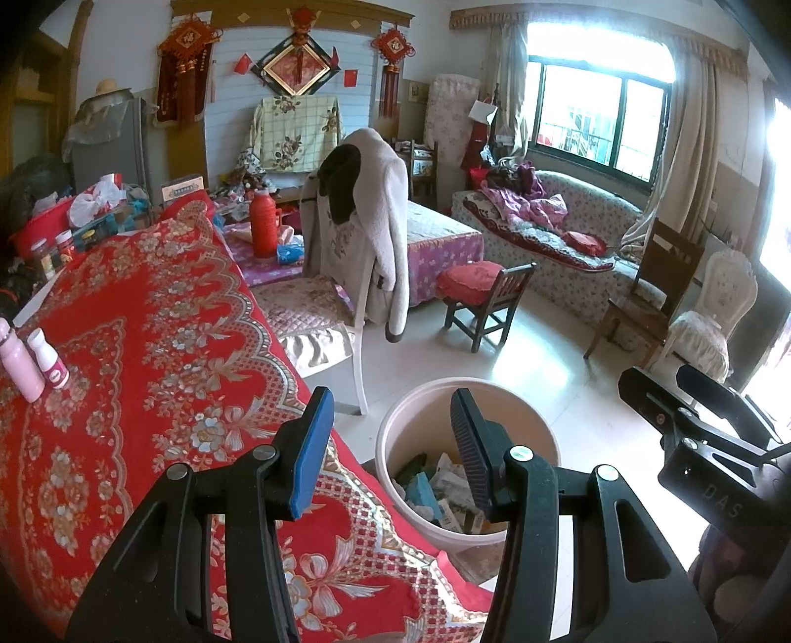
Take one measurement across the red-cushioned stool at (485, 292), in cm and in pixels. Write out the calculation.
True size ≈ 42.3 cm
Edge pixels: (483, 338), (487, 261)
Size in the image = √((487 − 483)² + (338 − 261)²) = 77 px
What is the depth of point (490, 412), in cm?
47.8
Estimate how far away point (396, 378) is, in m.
1.415
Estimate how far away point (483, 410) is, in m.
0.482
